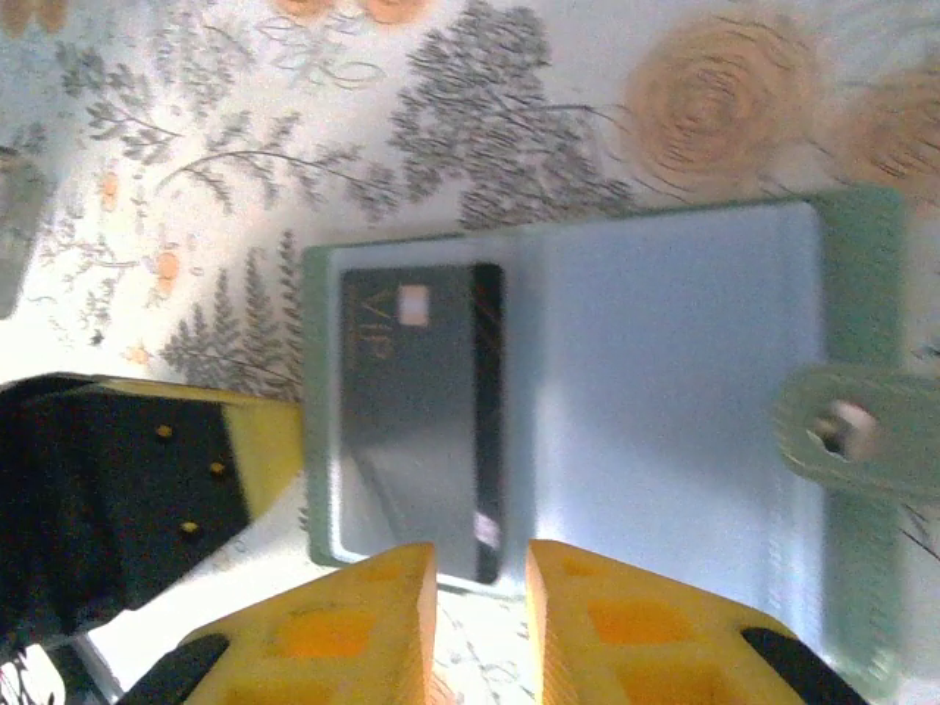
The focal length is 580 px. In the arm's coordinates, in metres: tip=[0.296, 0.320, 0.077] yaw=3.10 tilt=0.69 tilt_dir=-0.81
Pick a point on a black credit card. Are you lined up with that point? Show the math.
Black credit card: at (422, 326)
Spot straight below the gripper: (593, 498)
Error right in the image ≈ -0.046 m
Error up in the image ≈ 0.044 m
Image right, in the arm's axes = (cos(yaw), sin(yaw)) = (cos(3.10), sin(3.10)) = (-0.999, 0.042)
Image up, in the arm's axes = (-sin(yaw), cos(yaw)) = (-0.042, -0.999)
Move = error right · image right + error up · image up = -0.046 · (-0.999, 0.042) + 0.044 · (-0.042, -0.999) = (0.044, -0.046) m
New position = tip + move = (0.296, 0.320) + (0.044, -0.046) = (0.340, 0.274) m
Distance to move = √(0.044² + (-0.046)²) = 0.064 m
Lined up (within 0.02 m)? 0.064 ≥ 0.02, so no
